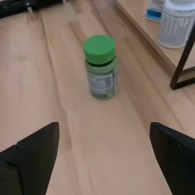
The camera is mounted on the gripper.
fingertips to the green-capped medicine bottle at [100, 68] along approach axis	15.1 centimeters
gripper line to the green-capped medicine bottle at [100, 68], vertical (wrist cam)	Up: 0.9 centimeters
